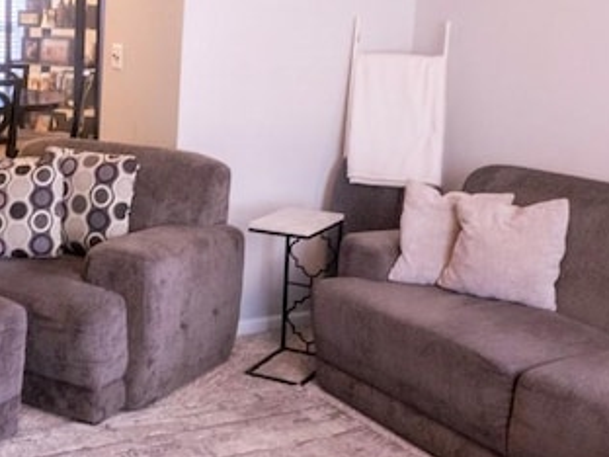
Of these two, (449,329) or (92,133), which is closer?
(449,329)

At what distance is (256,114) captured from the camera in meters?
3.88

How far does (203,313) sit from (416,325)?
2.66ft

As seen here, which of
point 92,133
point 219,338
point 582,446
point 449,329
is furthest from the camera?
point 92,133

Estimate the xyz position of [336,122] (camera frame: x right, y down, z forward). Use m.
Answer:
(0.14, -0.49, 4.12)

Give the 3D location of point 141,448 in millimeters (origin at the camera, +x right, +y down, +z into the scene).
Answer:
(-515, 689, 2844)

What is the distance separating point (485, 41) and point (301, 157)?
0.93 meters

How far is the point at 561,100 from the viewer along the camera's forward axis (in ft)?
11.8

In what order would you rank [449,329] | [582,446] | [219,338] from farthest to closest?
[219,338] > [449,329] > [582,446]

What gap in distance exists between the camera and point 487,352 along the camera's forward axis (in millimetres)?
2717

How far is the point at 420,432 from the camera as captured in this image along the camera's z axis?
2985 millimetres

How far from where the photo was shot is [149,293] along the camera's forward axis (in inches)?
116

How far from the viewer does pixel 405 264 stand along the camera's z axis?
3.33 metres

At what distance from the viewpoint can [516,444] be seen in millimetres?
2630

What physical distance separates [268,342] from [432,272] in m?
0.95

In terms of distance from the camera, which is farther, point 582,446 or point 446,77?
point 446,77

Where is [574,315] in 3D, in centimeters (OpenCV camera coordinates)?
(89, 28, 312)

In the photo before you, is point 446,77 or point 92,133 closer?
point 446,77

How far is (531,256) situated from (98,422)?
5.09 ft

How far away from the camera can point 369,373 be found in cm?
314

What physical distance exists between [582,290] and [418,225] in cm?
60

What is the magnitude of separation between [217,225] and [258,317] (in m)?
0.80

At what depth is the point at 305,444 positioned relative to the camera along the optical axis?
2.99 meters
